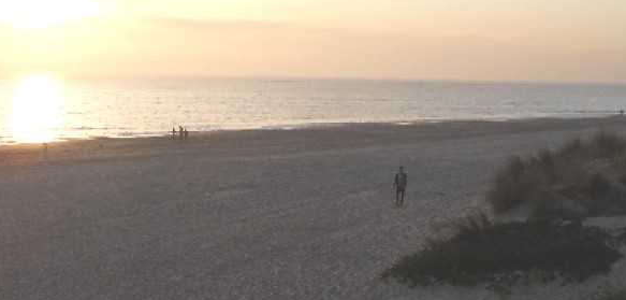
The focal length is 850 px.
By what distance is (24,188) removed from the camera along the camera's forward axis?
3311 centimetres

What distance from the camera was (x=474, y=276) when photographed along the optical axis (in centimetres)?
1547

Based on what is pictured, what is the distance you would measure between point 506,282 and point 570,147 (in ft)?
55.6

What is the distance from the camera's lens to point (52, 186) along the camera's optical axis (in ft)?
110

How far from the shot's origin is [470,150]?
156 ft

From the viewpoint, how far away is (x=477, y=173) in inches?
1376

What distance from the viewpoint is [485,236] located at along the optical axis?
17.8 meters

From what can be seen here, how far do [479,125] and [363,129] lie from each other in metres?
13.1

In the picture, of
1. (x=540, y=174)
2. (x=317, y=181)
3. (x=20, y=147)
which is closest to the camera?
(x=540, y=174)

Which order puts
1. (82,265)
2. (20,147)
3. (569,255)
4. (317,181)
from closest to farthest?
(569,255) < (82,265) < (317,181) < (20,147)

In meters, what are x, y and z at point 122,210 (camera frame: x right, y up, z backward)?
(-5.96, -1.89, -27.29)

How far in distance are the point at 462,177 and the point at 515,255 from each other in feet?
58.2

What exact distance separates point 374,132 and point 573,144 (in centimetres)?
3606

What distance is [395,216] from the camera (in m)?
24.1

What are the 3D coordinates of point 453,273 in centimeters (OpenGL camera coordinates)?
(260, -228, -1571)

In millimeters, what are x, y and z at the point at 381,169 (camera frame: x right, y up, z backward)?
(3047, -856, -37693)

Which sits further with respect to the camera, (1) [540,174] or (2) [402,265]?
(1) [540,174]

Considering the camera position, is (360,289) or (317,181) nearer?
(360,289)

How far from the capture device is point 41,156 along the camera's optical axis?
1889 inches

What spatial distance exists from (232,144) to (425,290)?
40.8 meters

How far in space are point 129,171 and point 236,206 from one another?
40.9 ft

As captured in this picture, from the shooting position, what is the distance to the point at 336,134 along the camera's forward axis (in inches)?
2527

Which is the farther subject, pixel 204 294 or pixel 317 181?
pixel 317 181
